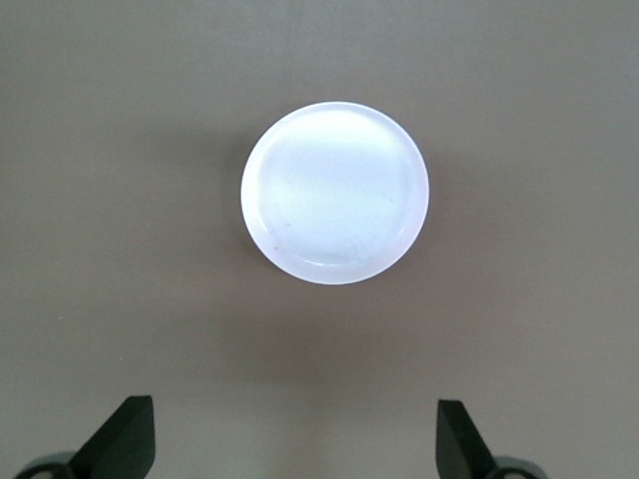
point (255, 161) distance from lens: 18.5 inches
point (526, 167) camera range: 19.2 inches
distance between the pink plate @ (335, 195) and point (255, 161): 3.4 inches
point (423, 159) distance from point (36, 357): 18.9 inches
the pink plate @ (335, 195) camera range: 19.3 inches
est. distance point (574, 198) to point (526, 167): 2.6 inches
